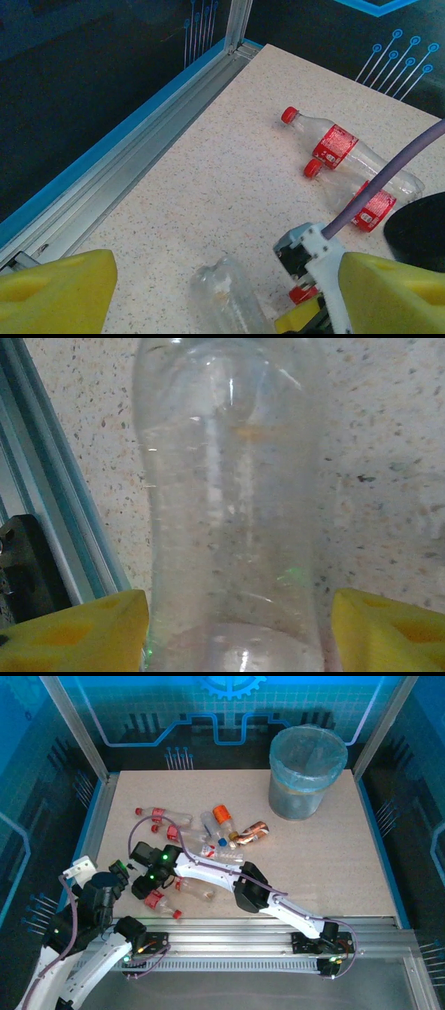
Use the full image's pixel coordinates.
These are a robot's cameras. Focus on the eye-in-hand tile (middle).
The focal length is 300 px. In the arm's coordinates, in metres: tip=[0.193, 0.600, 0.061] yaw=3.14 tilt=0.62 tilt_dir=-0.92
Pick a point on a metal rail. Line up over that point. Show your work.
Metal rail: at (34, 476)
Going straight down, the gripper lands at: (276, 572)
Gap right in the picture ≈ -0.174 m
Gap up in the picture ≈ 0.051 m
Picture right, in the arm's axes = (cos(yaw), sin(yaw)) = (cos(3.14), sin(3.14)) = (-1.000, 0.002)
Picture up, in the arm's axes = (-sin(yaw), cos(yaw)) = (-0.002, -1.000)
Move = gap right · picture right + gap up · picture up = -0.174 · (-1.000, 0.002) + 0.051 · (-0.002, -1.000) = (0.174, -0.051) m
Goal = tip + move = (0.193, 0.600) + (0.174, -0.051) = (0.367, 0.549) m
Distance to move = √(0.174² + (-0.051)²) = 0.181 m
Lined up to begin with (within 0.02 m)? 0.181 ≥ 0.02, so no
